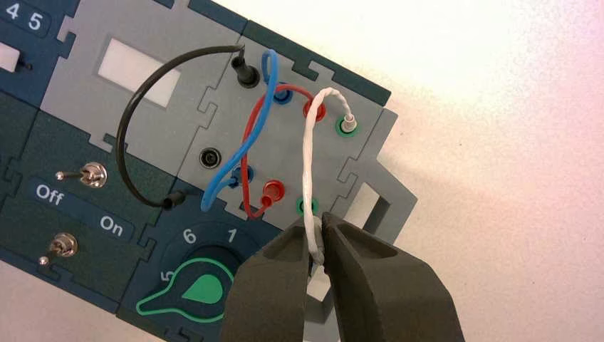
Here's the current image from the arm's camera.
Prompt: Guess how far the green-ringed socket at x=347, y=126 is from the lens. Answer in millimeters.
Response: 184 millimeters

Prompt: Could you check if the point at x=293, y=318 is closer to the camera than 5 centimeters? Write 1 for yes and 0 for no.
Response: 0

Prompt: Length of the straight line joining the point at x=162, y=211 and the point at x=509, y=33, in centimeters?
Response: 31.5 centimeters

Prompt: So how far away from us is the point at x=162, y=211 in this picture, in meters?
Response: 0.200 meters

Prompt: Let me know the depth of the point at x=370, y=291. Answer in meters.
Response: 0.073 meters

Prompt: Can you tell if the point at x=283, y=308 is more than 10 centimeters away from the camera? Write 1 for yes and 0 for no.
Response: 0

